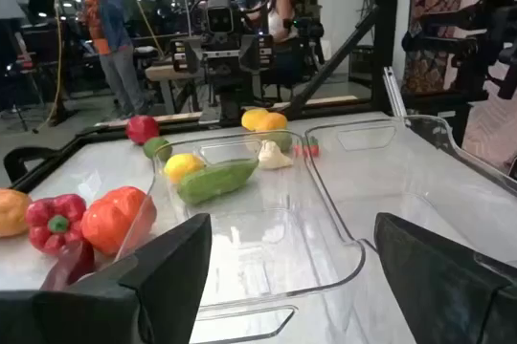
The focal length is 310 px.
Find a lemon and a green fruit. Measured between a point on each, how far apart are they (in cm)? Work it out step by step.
Lemon: at (183, 163), depth: about 47.3 cm
Green fruit: at (219, 178), depth: about 44.5 cm
Difference in the image plane: about 6.3 cm
Depth difference = 47.3 - 44.5 = 2.8 cm
Straight-line distance = sqrt(difference in the image plane^2 + depth difference^2) = sqrt(6.3^2 + 2.8^2) = 6.9 cm
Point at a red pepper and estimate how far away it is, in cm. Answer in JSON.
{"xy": [54, 214], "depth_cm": 35.8}
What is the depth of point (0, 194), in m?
0.399
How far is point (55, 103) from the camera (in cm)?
431.0
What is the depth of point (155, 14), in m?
4.062
